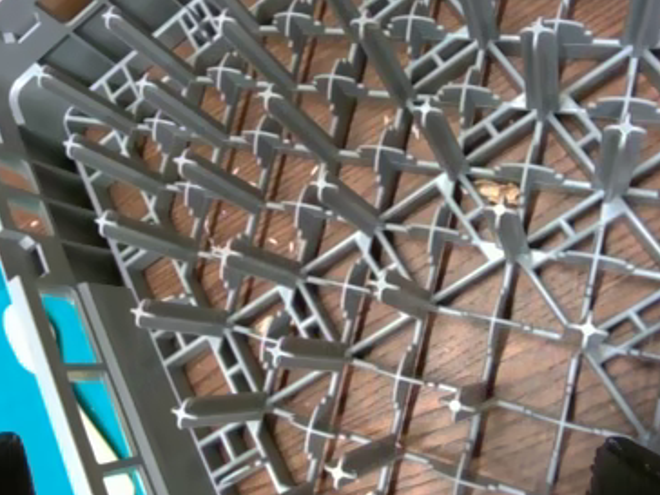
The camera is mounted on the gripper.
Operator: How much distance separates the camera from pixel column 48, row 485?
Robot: Approx. 37.7 cm.
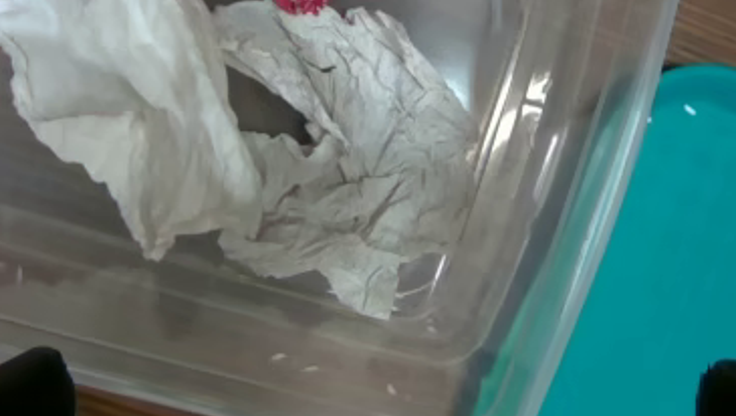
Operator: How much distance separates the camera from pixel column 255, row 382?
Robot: Approx. 28.9 cm.
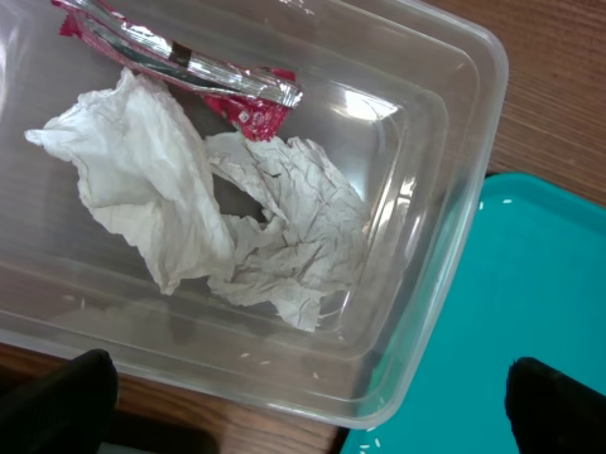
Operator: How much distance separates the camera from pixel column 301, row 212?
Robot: Approx. 25.9 cm.
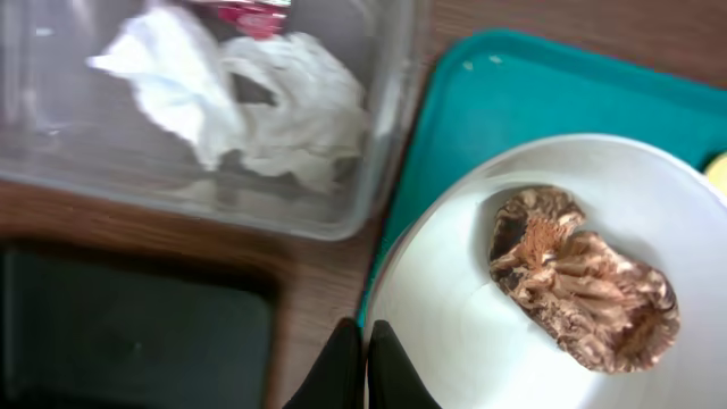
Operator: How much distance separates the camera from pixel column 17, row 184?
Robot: Approx. 32.0 cm.
